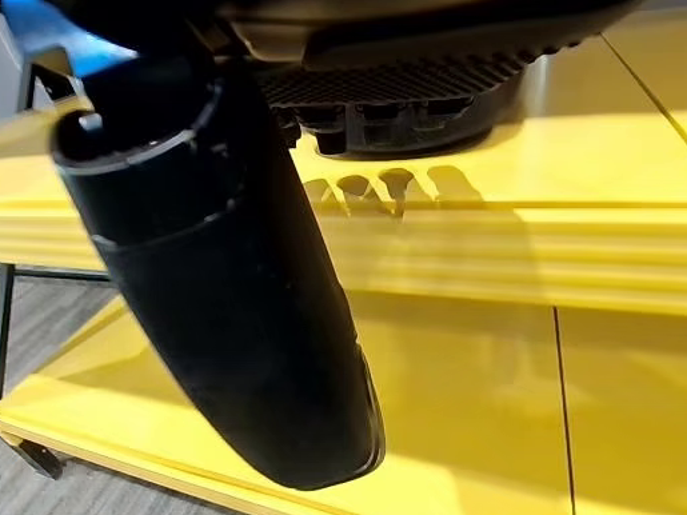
the surface at (354, 74) camera range ... 69 mm
the surface at (656, 126) camera range ... 213 mm
range to the surface at (207, 318) ... 64 mm
true distance the surface at (571, 424) to the surface at (656, 126) ... 394 mm
camera depth of the surface at (164, 268) ... 60 mm
the surface at (571, 424) z distance from camera ... 483 mm
